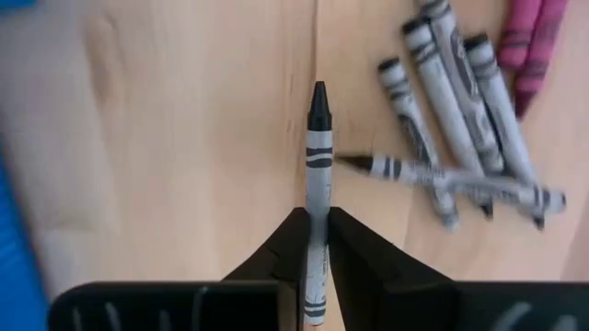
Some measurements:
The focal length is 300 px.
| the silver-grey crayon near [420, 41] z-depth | 10.6 centimetres |
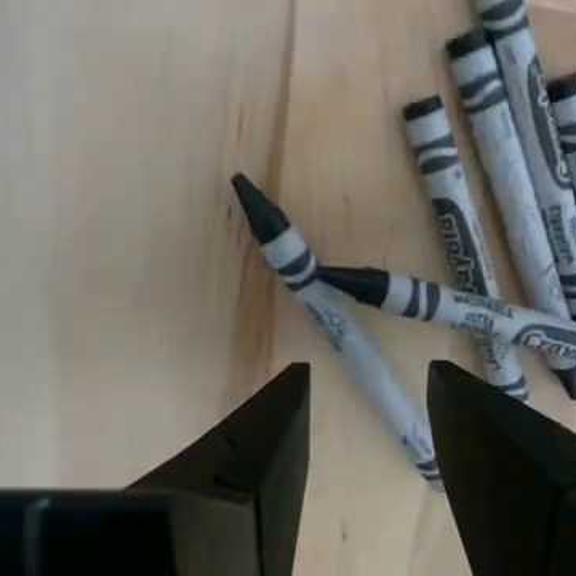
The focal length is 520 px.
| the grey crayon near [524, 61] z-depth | 10.3 centimetres |
